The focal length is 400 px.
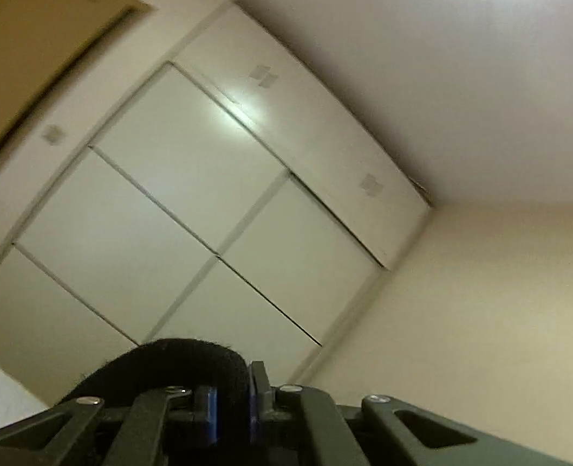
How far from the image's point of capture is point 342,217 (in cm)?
249.8

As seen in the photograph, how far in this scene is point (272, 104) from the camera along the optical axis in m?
2.29

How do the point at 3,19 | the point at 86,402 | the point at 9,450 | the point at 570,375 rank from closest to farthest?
the point at 9,450 → the point at 86,402 → the point at 570,375 → the point at 3,19

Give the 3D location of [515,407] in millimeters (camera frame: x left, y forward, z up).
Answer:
(-965, 1345, -673)

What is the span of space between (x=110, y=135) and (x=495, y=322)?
7.021 feet

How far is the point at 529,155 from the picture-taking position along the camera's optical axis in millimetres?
1798

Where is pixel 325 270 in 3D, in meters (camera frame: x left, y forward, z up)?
(-0.243, 2.508, -0.230)

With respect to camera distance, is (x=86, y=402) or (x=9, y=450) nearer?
(x=9, y=450)

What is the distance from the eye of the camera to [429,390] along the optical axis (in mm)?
1731

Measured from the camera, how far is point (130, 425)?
2.93 inches

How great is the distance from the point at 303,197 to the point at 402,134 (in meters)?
0.76

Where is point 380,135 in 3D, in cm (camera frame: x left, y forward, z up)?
(-63.2, 259.0, 65.2)

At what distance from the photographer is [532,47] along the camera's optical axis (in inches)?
52.26

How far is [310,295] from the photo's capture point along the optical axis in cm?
247.4

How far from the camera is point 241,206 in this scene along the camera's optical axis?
2.25 meters

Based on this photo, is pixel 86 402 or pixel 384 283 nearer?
pixel 86 402

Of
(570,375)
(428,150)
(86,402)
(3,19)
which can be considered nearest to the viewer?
(86,402)

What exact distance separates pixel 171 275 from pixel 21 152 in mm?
1056

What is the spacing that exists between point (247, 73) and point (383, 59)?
0.78 meters

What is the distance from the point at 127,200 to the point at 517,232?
2.12 m

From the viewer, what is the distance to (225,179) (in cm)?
220.2

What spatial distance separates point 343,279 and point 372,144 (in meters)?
0.90

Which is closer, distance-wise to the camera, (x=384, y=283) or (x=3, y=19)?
(x=3, y=19)
